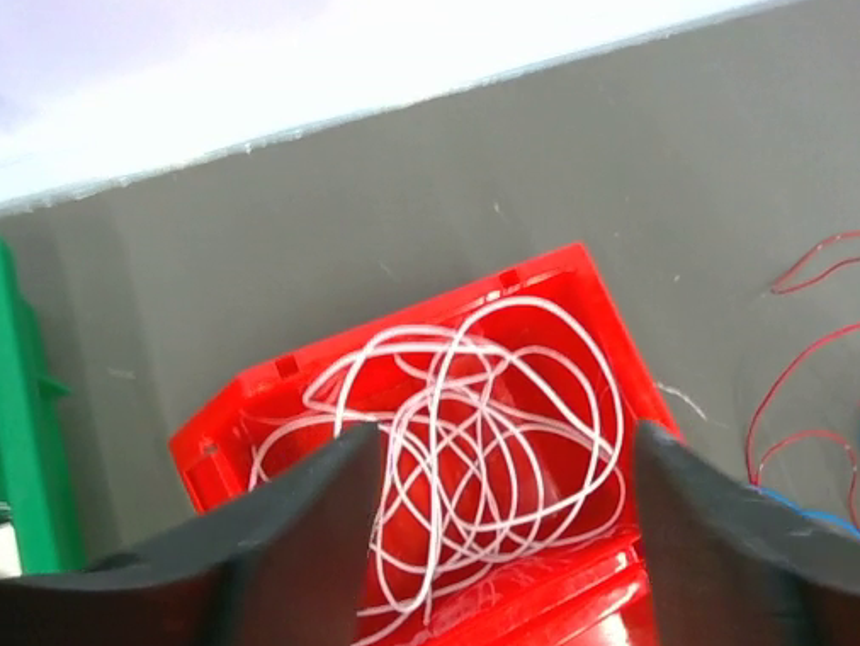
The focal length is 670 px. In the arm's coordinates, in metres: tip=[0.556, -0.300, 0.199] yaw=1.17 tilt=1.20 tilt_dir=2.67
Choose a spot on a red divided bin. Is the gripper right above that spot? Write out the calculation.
Red divided bin: pixel (554, 633)
Where the gripper would land: (439, 507)
Error right in the image ~ 0.036 m
Error up in the image ~ -0.048 m
Image right, in the arm's axes = (cos(yaw), sin(yaw)) = (cos(1.17), sin(1.17)) = (0.390, 0.921)
Image up, in the arm's axes = (-sin(yaw), cos(yaw)) = (-0.921, 0.390)
Move = error right * image right + error up * image up = 0.036 * (0.390, 0.921) + (-0.048) * (-0.921, 0.390) = (0.058, 0.014) m
Goal = tip + move = (0.556, -0.300) + (0.058, 0.014) = (0.614, -0.286) m
Distance to move = sqrt(0.058**2 + 0.014**2) = 0.060 m
Lined up (within 0.02 m)? 0.060 >= 0.02, so no
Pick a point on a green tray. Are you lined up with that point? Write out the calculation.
Green tray: pixel (4, 437)
Where the gripper would land: (439, 507)
Error right in the image ~ -0.156 m
Error up in the image ~ 0.015 m
Image right, in the arm's axes = (cos(yaw), sin(yaw)) = (cos(1.17), sin(1.17)) = (0.390, 0.921)
Image up, in the arm's axes = (-sin(yaw), cos(yaw)) = (-0.921, 0.390)
Move = error right * image right + error up * image up = -0.156 * (0.390, 0.921) + 0.015 * (-0.921, 0.390) = (-0.075, -0.138) m
Goal = tip + move = (0.556, -0.300) + (-0.075, -0.138) = (0.481, -0.438) m
Distance to move = sqrt((-0.075)**2 + (-0.138)**2) = 0.157 m
Lined up (within 0.02 m)? 0.157 >= 0.02, so no
